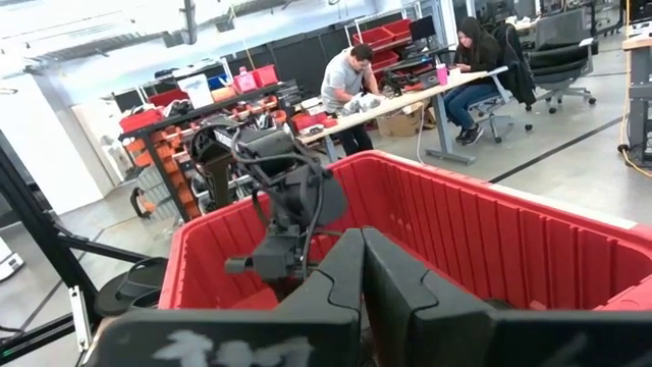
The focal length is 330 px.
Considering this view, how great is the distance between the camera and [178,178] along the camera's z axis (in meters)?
2.67

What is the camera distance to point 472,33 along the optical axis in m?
3.05

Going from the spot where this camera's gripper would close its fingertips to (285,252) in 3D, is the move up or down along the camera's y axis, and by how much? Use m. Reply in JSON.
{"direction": "down", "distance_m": 0.071}

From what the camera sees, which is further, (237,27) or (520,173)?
(237,27)

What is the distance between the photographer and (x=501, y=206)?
1.196ft

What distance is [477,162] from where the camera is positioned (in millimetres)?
3056

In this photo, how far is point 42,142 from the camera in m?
4.95

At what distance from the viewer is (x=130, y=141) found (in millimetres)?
2674

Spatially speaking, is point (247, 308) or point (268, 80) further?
point (268, 80)

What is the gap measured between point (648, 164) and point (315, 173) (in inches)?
109.63

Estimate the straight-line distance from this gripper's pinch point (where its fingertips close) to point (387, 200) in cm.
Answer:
55.6

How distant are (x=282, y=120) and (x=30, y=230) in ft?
6.26

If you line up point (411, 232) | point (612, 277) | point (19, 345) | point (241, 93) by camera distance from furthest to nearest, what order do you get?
point (241, 93) → point (19, 345) → point (411, 232) → point (612, 277)

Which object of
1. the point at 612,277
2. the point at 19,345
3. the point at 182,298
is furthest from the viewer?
the point at 19,345

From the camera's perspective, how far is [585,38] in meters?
3.47

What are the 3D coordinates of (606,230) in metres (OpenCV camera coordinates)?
(0.233, 0.038, 0.270)

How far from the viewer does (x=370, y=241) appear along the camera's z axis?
9.2 centimetres

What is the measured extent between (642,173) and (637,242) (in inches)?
102.06

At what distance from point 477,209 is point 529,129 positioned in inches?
140.87

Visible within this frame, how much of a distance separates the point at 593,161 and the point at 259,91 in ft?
8.35

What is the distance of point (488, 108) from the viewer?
10.976 feet

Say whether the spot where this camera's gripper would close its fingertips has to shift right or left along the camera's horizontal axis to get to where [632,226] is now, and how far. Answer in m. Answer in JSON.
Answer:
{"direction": "right", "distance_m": 0.233}

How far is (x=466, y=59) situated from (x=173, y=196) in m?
2.97

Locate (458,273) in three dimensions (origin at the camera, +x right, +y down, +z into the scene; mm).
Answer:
(199, 134, 494)

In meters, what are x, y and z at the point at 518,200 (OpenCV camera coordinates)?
(0.204, 0.016, 0.347)

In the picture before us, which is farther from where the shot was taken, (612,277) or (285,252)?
(285,252)

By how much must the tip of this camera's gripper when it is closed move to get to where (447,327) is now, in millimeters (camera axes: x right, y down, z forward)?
(7, 2, -63)
